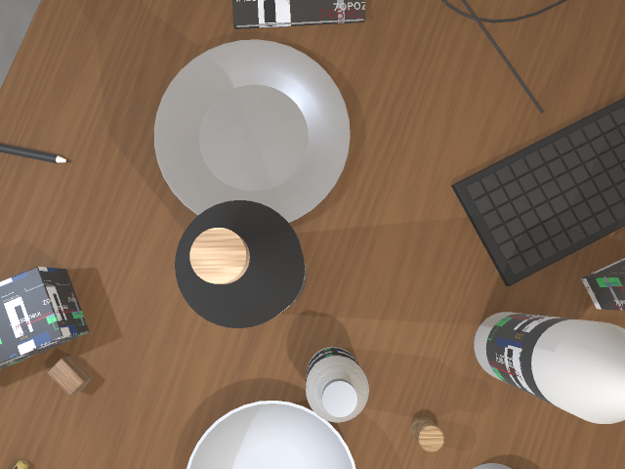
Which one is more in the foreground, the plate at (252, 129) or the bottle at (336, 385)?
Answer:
bottle
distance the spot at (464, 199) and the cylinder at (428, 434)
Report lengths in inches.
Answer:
10.1
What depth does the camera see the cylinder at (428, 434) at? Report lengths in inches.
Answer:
20.5
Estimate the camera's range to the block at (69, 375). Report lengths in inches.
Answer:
21.3
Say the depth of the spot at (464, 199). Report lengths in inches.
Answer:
22.6
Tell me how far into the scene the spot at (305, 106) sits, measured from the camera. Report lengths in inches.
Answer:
23.4
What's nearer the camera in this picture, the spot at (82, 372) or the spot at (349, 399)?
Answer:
spot at (349, 399)
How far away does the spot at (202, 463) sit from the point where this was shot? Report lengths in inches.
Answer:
20.7
